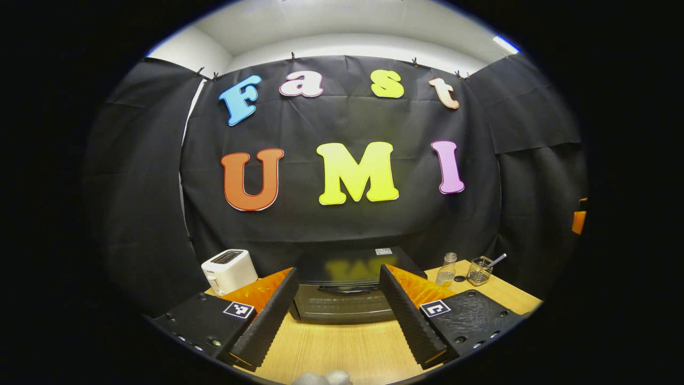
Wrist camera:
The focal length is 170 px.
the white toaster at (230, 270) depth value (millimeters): 400
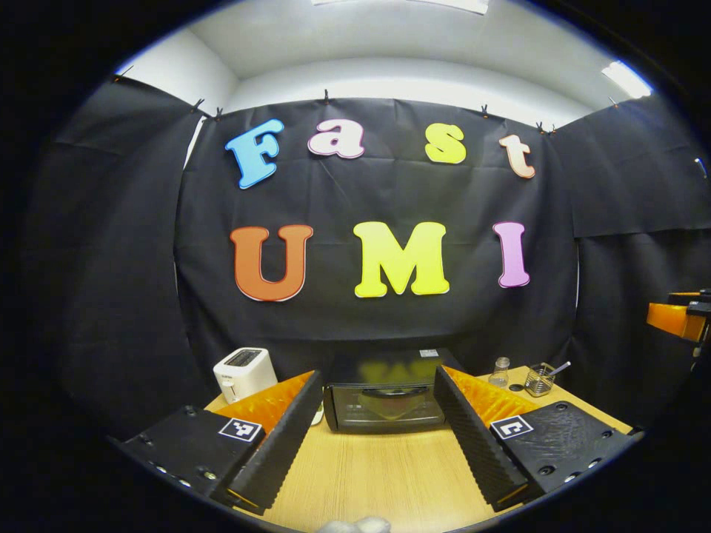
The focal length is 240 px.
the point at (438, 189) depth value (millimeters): 812
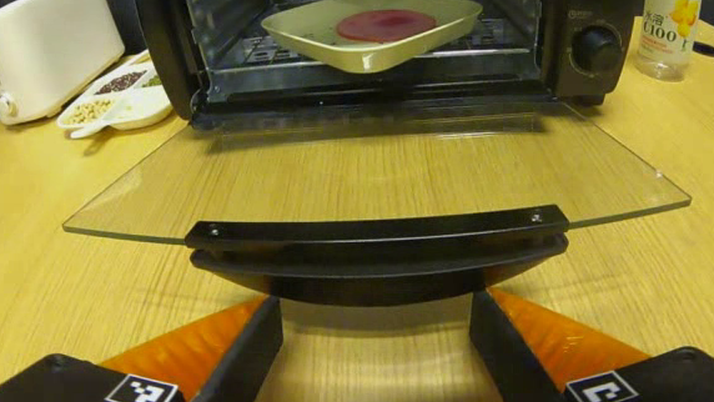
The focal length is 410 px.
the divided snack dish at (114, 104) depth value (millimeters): 326
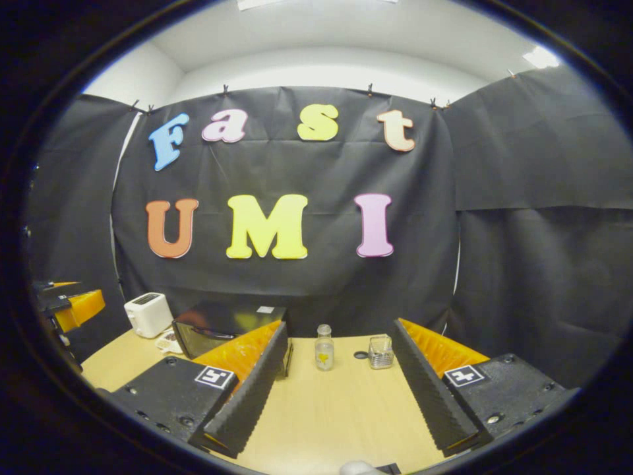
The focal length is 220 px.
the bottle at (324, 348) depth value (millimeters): 540
